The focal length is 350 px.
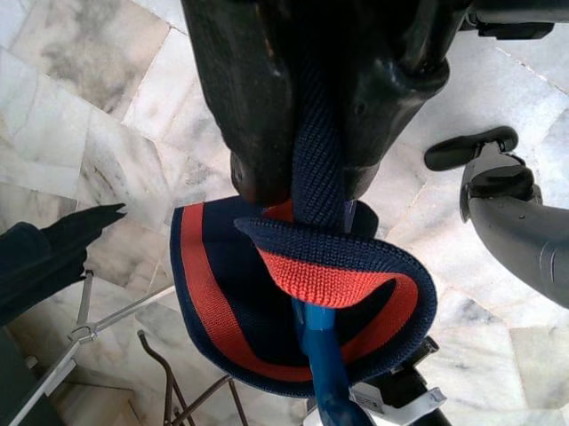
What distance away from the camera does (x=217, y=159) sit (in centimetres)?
94.0

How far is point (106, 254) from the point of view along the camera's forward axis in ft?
3.95

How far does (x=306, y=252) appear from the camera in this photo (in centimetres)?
6.3

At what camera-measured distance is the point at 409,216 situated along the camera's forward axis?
33.83 inches

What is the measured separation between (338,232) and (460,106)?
2.564ft

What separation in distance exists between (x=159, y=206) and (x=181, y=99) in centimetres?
33.1

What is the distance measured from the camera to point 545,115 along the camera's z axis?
68.9 cm

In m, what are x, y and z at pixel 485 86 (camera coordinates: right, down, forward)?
(0.400, -0.263, 0.693)

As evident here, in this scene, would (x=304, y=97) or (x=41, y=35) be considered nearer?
(x=304, y=97)

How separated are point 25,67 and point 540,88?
4.126 ft

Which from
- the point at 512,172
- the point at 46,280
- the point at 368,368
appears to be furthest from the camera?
the point at 46,280

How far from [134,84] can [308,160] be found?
39.07 inches

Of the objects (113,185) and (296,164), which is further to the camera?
(113,185)

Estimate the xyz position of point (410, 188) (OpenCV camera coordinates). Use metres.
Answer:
(0.297, -0.071, 0.827)

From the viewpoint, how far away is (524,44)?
2.135ft

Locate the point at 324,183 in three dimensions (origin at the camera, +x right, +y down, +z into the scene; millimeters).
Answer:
(7, -6, 63)

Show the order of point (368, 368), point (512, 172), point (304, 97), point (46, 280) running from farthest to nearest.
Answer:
1. point (46, 280)
2. point (512, 172)
3. point (368, 368)
4. point (304, 97)

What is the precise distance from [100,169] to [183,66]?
429 mm

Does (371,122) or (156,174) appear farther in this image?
(156,174)

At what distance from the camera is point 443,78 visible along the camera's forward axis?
62mm

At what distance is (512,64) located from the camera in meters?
0.67

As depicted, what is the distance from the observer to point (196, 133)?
3.029 feet

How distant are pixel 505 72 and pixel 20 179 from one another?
1.39 meters
